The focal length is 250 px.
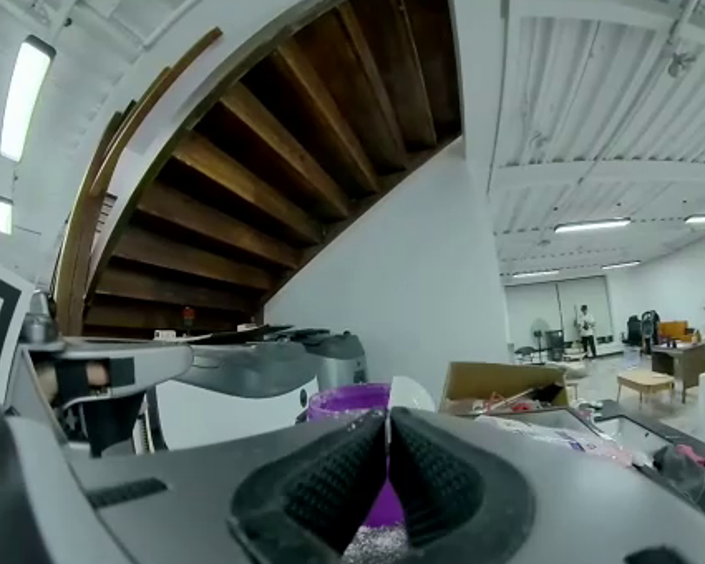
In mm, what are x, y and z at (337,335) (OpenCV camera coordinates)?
(-83, 288, 1329)

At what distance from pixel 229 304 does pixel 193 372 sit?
1.456 m

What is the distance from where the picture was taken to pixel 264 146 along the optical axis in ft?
3.476

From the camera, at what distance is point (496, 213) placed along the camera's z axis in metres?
2.905

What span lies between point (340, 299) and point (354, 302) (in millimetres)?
103

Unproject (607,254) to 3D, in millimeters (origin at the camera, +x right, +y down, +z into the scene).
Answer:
(4551, -532, 3114)

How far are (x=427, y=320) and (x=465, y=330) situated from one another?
275mm

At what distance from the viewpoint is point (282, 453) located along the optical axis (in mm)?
67

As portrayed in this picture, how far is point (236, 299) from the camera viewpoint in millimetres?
1911

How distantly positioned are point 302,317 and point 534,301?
4480 millimetres

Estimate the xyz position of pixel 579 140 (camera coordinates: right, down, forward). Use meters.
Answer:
(1.937, -1.286, 1.479)

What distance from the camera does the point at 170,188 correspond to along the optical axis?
1020 mm

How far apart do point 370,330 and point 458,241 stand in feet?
2.909

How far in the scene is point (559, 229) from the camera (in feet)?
8.502

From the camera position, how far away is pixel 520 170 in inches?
79.56

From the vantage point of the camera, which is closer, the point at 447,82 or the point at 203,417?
the point at 203,417

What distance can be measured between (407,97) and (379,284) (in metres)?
1.208

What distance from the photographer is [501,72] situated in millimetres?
944

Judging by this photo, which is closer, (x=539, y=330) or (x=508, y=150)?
(x=508, y=150)

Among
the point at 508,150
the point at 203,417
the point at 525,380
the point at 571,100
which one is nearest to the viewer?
the point at 203,417

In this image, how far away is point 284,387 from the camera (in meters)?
0.615

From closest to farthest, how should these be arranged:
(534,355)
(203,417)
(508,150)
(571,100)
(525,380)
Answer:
1. (203,417)
2. (525,380)
3. (571,100)
4. (508,150)
5. (534,355)

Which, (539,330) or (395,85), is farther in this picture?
(539,330)
